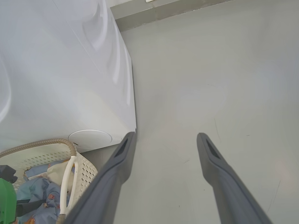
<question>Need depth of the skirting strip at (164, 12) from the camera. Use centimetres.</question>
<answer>79.2 cm</answer>
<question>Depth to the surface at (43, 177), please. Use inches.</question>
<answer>16.5 in</answer>
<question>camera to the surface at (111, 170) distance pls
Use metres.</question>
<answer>0.073 m</answer>
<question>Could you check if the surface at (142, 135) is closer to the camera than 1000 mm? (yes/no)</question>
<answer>Yes</answer>
